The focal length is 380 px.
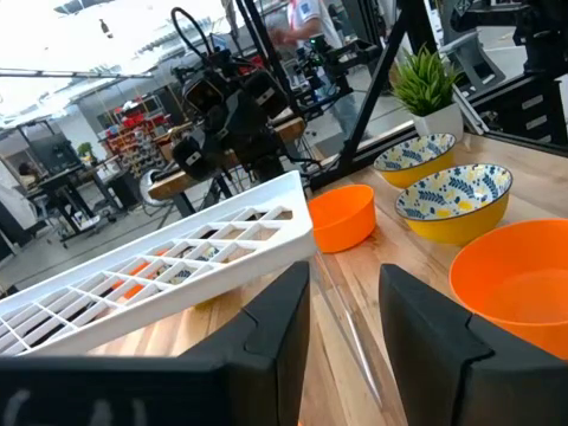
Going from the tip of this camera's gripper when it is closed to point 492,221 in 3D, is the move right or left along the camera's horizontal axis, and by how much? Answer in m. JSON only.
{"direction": "right", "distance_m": 0.193}

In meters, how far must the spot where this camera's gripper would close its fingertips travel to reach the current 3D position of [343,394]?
0.229

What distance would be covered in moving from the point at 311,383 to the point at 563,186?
0.352 m

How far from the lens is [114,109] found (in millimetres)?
4175

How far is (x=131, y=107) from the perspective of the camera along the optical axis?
400.2 cm

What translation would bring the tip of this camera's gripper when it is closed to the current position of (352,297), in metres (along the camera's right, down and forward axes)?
(0.054, 0.071, 0.301)

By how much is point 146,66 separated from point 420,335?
458.0 cm

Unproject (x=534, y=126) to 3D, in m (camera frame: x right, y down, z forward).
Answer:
(0.513, -0.179, 0.742)

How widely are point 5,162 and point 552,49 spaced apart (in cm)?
487.8

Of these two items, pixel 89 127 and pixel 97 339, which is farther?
pixel 89 127

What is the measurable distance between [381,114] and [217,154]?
0.376 metres

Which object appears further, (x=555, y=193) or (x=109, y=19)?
(x=109, y=19)

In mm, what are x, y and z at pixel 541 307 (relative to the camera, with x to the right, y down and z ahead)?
(198, 72, 276)

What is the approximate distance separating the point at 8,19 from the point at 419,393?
5001 mm

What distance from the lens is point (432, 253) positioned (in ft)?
1.347

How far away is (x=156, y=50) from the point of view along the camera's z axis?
408.5 centimetres

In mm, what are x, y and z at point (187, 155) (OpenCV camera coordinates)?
(-140, -84, 577)

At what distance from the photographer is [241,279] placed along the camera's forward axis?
223 mm

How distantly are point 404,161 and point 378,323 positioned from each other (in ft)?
1.089

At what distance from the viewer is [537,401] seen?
41 mm

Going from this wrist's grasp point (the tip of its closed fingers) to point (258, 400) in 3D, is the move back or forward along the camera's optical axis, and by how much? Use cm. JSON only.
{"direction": "back", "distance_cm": 6.3}

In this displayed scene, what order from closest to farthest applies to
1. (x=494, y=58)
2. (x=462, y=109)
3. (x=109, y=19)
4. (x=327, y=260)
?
(x=327, y=260) → (x=462, y=109) → (x=494, y=58) → (x=109, y=19)

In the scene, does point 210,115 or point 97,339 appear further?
point 210,115

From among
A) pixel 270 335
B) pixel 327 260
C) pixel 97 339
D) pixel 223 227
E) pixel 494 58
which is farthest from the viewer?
pixel 494 58

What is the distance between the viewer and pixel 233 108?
54.4 centimetres

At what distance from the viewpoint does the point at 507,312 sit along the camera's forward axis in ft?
0.936

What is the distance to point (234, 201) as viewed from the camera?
31.8 cm
